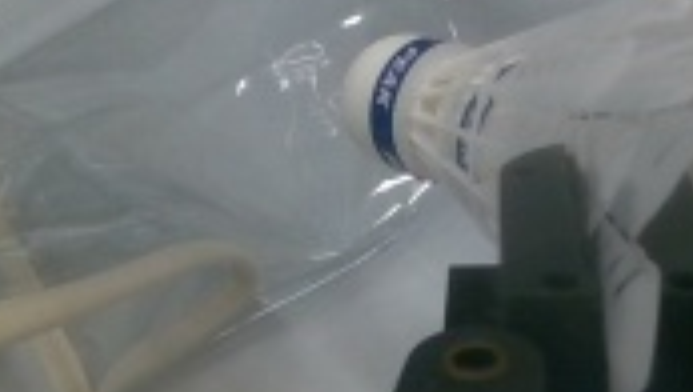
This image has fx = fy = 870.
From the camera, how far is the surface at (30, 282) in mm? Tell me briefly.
Its depth is about 314 millimetres.
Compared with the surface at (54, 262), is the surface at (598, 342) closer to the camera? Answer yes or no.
Yes
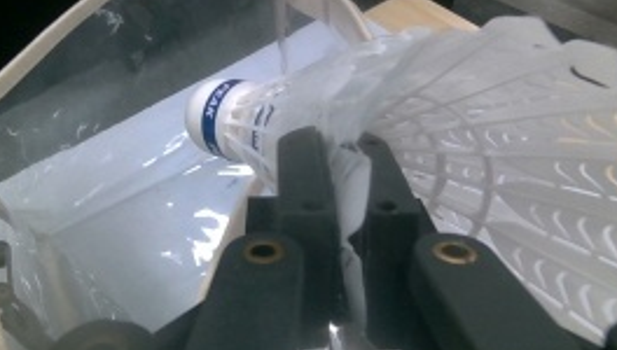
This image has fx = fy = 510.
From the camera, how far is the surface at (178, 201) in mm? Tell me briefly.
Its depth is about 418 millimetres.
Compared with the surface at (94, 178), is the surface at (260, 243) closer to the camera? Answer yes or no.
Yes
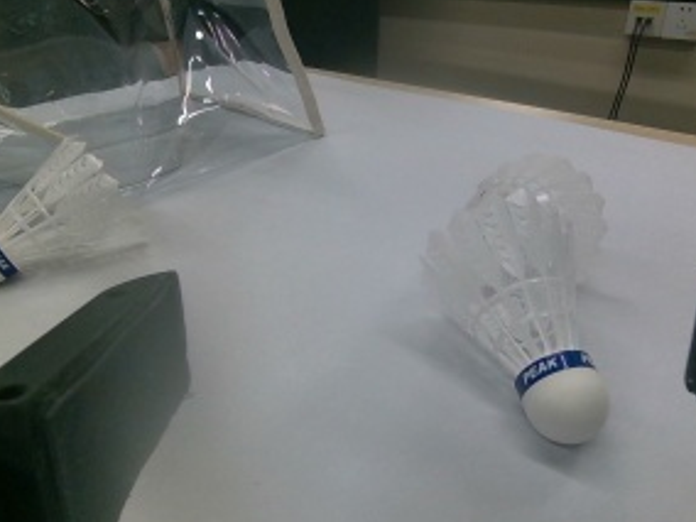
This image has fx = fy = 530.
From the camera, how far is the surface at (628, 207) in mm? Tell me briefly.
Its depth is about 302 millimetres.
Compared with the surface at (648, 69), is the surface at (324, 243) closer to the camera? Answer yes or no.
Yes
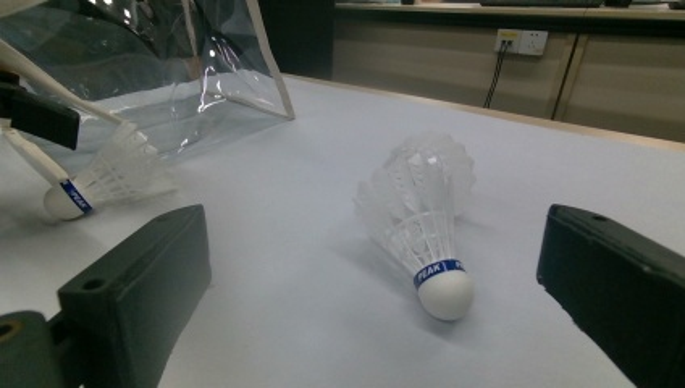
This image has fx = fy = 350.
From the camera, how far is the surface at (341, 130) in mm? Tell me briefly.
Its depth is about 398 millimetres.
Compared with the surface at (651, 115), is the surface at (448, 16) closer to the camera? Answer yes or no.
No
